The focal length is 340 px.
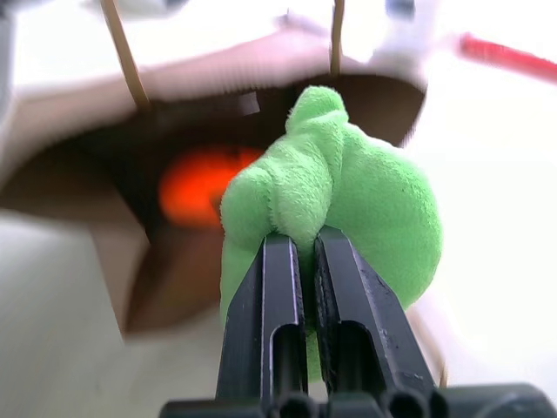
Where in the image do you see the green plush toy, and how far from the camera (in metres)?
(348, 199), 0.106 metres

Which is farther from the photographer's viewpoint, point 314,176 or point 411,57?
point 411,57

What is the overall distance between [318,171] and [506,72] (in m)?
0.436

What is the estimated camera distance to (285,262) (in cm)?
7.6

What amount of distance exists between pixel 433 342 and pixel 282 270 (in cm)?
15.3

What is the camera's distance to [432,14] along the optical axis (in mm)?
416

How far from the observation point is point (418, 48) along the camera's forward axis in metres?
0.440

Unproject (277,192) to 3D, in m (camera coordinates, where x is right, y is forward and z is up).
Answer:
(0.001, 0.092, 0.004)

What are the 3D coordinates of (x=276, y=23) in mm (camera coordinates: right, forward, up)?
(4, 528, 286)

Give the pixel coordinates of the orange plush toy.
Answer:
(201, 184)

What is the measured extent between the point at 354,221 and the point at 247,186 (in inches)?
1.39

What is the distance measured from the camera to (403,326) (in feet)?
0.200

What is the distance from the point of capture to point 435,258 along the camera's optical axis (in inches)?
4.50

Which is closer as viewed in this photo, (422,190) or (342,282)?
(342,282)

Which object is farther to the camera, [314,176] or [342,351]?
[314,176]

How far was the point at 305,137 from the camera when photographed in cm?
11.1

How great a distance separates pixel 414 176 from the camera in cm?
11.2

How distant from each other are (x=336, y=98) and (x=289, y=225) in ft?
0.200

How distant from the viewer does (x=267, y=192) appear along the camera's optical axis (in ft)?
0.306
